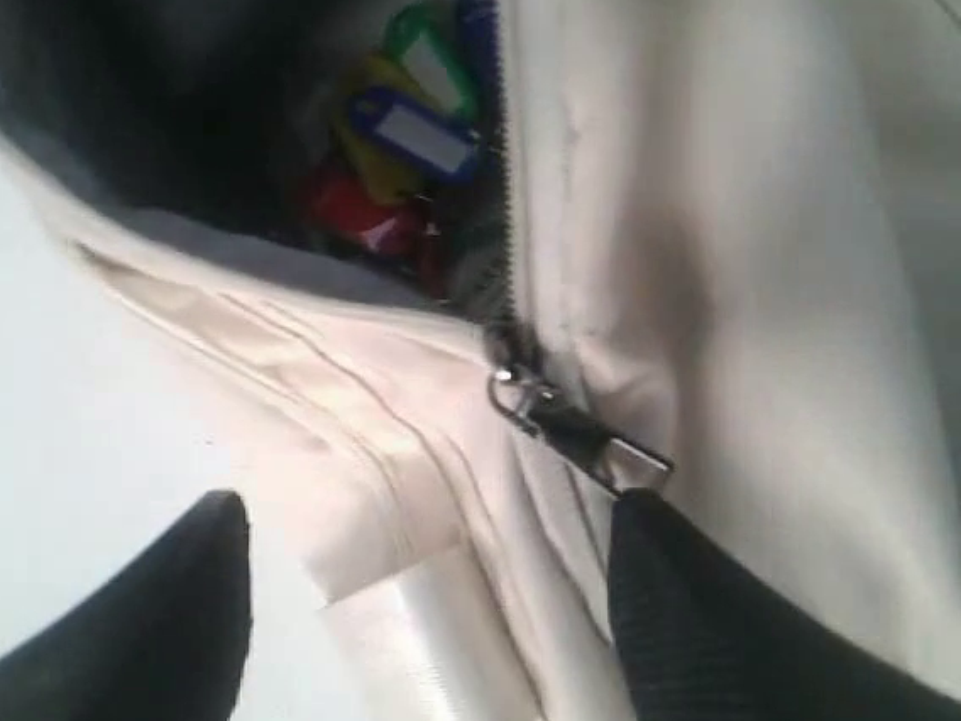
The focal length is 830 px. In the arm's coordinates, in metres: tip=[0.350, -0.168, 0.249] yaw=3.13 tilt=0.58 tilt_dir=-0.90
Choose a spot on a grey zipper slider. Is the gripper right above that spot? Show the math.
Grey zipper slider: pixel (538, 408)
Spot straight below the gripper: (640, 450)
Gap right in the image ≈ 0.009 m (as if seen from straight overhead; perspective puts the point's pixel left of the landing spot)
Gap up in the image ≈ 0.019 m
Image right, in the arm's axes = (cos(yaw), sin(yaw)) = (cos(3.13), sin(3.13)) = (-1.000, 0.012)
Image up, in the arm's axes = (-sin(yaw), cos(yaw)) = (-0.012, -1.000)
Move = gap right × image right + gap up × image up = 0.009 × (-1.000, 0.012) + 0.019 × (-0.012, -1.000) = (-0.009, -0.019) m
Goal = tip + move = (0.350, -0.168) + (-0.009, -0.019) = (0.341, -0.187) m
Length of the move = √((-0.009)² + (-0.019)²) = 0.021 m
Lined up (within 0.02 m)? 0.021 ≥ 0.02, so no
